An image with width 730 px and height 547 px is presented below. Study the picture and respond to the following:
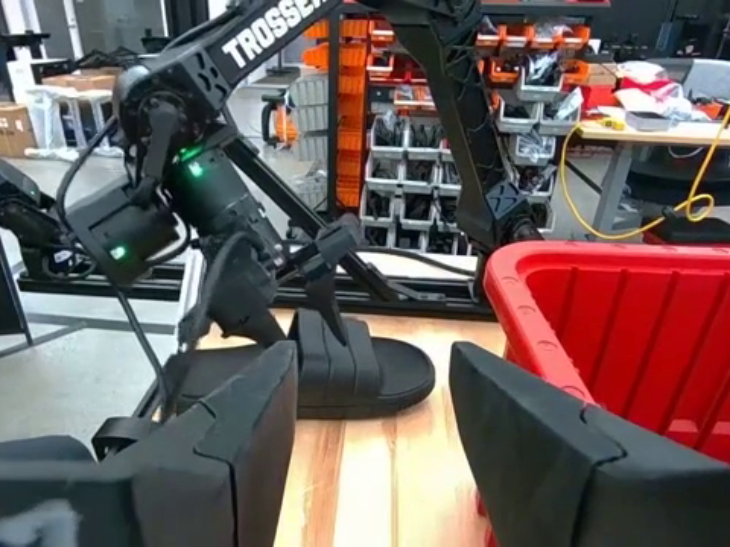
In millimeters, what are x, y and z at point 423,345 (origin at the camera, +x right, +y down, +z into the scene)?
(65, 83, 574)

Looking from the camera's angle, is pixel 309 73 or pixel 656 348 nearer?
pixel 656 348

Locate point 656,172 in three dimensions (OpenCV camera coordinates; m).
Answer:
(1.322, -0.462, 2.355)

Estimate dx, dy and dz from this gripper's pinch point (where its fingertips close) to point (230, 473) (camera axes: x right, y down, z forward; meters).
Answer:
(-0.017, 0.004, -0.053)

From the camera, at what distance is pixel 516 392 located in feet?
0.264

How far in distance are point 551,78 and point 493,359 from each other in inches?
82.19

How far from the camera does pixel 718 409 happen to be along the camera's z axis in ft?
1.239

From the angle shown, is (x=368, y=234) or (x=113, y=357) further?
(x=368, y=234)

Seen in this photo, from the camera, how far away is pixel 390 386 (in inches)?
18.37

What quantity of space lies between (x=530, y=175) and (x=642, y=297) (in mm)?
1919

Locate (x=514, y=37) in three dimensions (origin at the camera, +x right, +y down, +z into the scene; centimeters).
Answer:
(55.5, -88.5, 189.1)

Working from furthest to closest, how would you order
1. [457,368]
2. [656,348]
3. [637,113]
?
[637,113] → [656,348] → [457,368]

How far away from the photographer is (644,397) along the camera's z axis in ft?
1.221

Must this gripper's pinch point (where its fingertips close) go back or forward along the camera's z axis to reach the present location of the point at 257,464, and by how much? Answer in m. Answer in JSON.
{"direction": "back", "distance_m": 0.041}

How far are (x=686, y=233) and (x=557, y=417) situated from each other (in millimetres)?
2429

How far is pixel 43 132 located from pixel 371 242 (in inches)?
121.03

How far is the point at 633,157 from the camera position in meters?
2.468

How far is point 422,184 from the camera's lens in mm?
2187

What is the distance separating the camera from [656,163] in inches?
94.93

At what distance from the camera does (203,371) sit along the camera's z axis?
0.465 m

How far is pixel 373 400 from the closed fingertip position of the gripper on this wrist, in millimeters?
362

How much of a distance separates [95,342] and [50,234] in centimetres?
148.2

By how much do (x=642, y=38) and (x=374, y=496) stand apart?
4686mm

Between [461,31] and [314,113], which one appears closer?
[461,31]

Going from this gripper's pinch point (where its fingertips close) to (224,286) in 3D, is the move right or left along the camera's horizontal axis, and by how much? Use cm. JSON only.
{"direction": "left", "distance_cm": 10.6}

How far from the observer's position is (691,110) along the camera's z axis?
7.106 feet

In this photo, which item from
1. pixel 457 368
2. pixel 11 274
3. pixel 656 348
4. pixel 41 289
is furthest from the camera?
pixel 11 274
